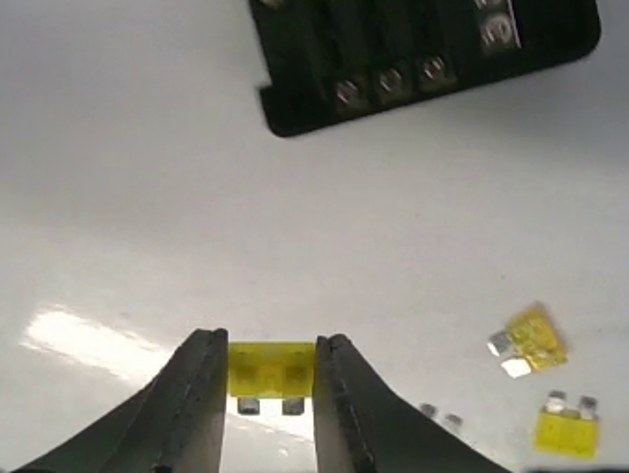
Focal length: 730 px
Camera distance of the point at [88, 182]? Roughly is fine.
24 cm
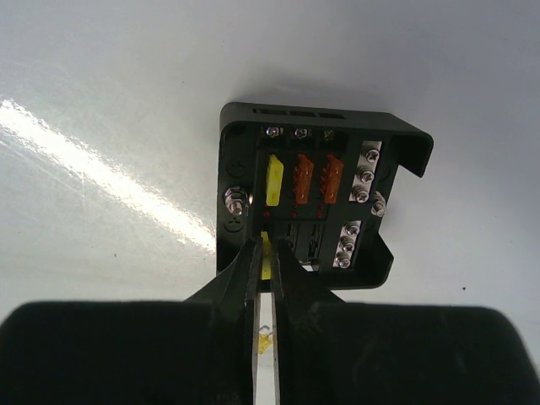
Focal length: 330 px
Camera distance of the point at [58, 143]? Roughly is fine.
15 cm
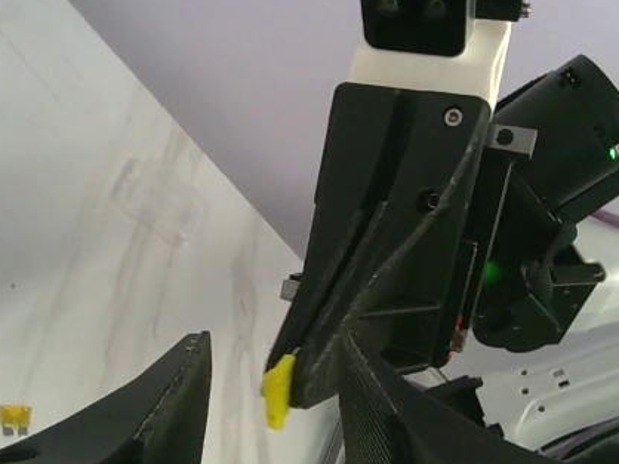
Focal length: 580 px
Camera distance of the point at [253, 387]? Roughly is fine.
53 cm
